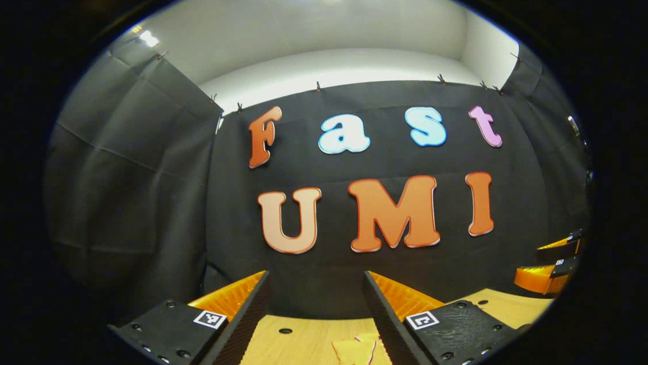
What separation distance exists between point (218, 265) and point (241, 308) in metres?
0.828

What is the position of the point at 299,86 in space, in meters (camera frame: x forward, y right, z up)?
(1.153, -0.169, 0.792)

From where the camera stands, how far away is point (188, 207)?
0.672 meters

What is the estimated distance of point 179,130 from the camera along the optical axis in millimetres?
682

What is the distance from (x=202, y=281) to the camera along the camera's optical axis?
591 millimetres

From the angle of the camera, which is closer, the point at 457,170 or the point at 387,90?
the point at 457,170

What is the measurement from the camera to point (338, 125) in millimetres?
896

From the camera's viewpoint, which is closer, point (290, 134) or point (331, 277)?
point (331, 277)

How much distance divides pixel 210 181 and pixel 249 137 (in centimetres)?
38.4

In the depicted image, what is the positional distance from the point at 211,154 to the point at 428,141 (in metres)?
1.157

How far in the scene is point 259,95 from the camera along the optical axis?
1.199m

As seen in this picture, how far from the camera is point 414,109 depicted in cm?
83.5

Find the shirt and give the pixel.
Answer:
(360, 362)

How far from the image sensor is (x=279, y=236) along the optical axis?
2.484ft

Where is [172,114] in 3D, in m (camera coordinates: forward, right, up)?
(0.630, -0.751, 0.407)

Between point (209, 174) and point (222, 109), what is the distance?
625 mm

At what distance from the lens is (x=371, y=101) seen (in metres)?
0.915

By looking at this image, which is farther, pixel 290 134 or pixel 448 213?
pixel 290 134
